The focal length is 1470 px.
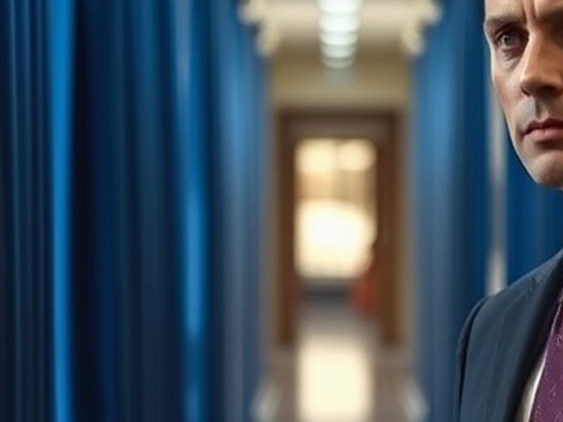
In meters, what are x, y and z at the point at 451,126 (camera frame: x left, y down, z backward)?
(-0.97, -0.48, -8.36)

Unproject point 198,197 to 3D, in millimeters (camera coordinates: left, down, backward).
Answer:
(384, -65, -6883)

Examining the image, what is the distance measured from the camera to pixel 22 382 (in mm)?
2450

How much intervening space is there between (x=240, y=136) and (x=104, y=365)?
232 inches

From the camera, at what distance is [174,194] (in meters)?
5.04

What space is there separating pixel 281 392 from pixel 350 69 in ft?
12.9

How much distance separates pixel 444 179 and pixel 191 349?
11.0 feet

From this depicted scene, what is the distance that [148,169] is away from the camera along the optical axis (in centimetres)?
415

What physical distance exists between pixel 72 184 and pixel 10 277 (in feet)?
4.24

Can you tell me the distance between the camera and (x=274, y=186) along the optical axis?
1464cm

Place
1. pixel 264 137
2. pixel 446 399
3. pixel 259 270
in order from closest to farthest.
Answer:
pixel 446 399
pixel 259 270
pixel 264 137

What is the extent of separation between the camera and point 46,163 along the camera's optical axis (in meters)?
2.75

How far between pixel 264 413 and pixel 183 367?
17.3ft

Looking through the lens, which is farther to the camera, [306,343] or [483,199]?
[306,343]

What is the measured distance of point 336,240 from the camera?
25364mm

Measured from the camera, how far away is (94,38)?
3.61 m

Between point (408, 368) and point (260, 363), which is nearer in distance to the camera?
point (260, 363)

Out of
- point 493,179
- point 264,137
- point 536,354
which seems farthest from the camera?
point 264,137

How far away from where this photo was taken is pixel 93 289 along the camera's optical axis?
12.1 ft

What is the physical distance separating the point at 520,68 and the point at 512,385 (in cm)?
35

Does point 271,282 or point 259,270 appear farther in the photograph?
point 271,282

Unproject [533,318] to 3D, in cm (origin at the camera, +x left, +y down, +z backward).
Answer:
(-28, 12, -161)

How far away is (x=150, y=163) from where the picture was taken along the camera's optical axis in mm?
4201
